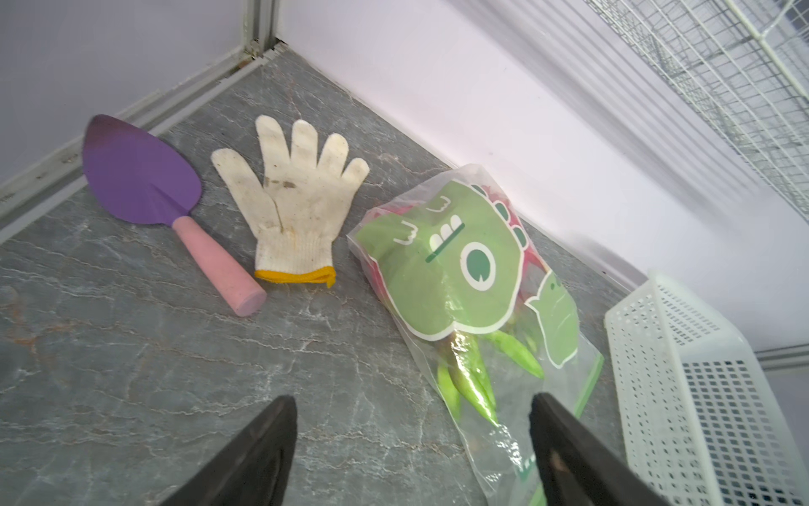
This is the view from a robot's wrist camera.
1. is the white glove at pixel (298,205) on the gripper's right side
no
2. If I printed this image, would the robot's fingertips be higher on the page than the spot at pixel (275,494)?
yes
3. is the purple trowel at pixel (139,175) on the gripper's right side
no
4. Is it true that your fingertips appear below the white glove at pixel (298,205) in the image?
yes
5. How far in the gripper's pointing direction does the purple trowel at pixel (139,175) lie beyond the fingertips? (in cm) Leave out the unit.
19.1
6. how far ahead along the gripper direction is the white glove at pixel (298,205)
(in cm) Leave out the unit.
23.7
